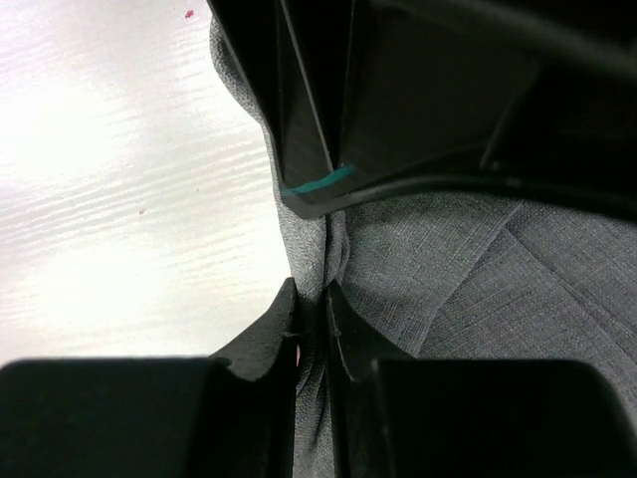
From the lens, the spot at <376, 97> is about 7.2 centimetres away.
The depth of the spot at <39, 97> is 17.1 centimetres.
The direct distance between the spot at <238, 131> and the spot at <302, 375> works out to 9.6 centimetres.
In the depth comparison of the spot at <401, 304> and the spot at <361, 350>, the closer one is the spot at <361, 350>.
From where the picture was taken, the spot at <302, 375> is about 14.3 centimetres away.
The 3D distance between the spot at <361, 350> and the spot at <39, 97> comes to 18.1 centimetres.
The estimated depth of the spot at <246, 280> from the camera is 16.4 centimetres.
The range from the camera to the spot at <238, 131> is 15.1 centimetres.
